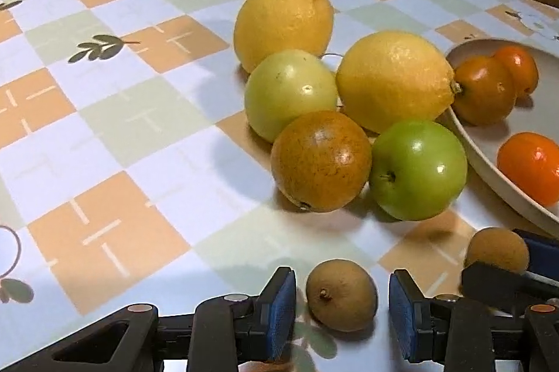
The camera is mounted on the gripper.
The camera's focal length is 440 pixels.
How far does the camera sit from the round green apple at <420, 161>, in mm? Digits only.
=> 183
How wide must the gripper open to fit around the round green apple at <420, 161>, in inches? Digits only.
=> 1.7
